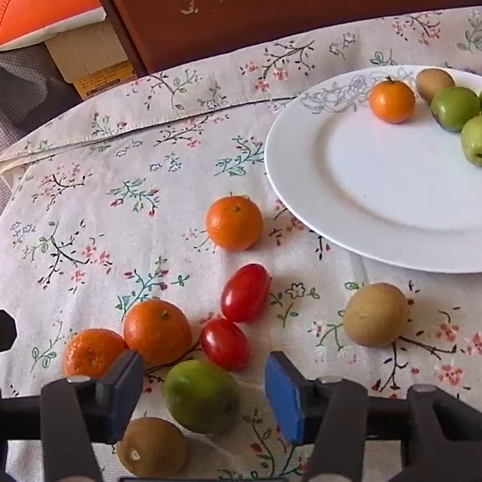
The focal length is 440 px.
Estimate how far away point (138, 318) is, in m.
0.197
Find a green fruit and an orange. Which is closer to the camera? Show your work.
Green fruit: pixel (199, 393), depth ~ 16.3 cm
Orange: pixel (235, 220), depth ~ 22.3 cm
Compare the depths: 16.3 < 22.3
Closer to the camera: green fruit
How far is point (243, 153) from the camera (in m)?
0.290
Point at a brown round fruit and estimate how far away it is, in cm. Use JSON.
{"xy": [151, 451], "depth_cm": 15.5}
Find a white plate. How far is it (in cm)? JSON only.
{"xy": [397, 193], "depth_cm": 22.1}
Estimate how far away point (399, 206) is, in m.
0.214
